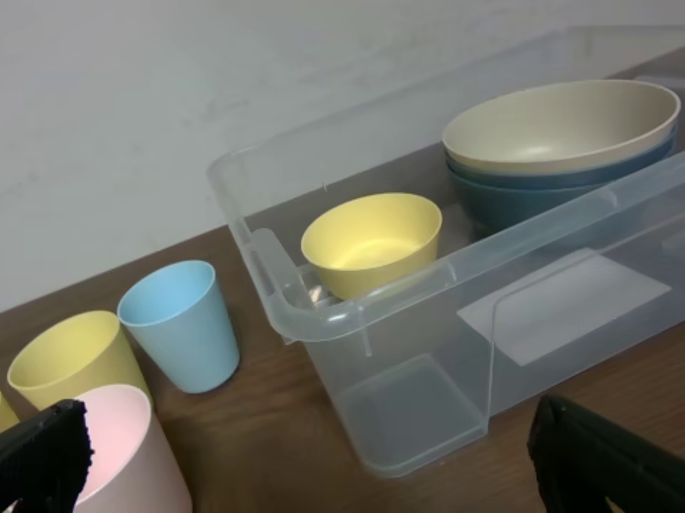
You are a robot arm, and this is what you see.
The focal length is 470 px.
Since the blue-grey bowl at (491,177) won't move, the yellow bowl at (368,242) must go to the right in the image to meet it.
The correct sideways move for the gripper to avoid the pink cup is to the right.
The vertical direction in the image that takes the gripper away from the pink cup is up.
For the yellow bowl at (368,242) versus the pink cup in the camera frame, the vertical direction is up.
Camera depth of the pink cup relative to the blue-grey bowl at (491,177): closer.
The way the blue-grey bowl at (491,177) must go, vertically in the frame, to land at the pink cup is down.
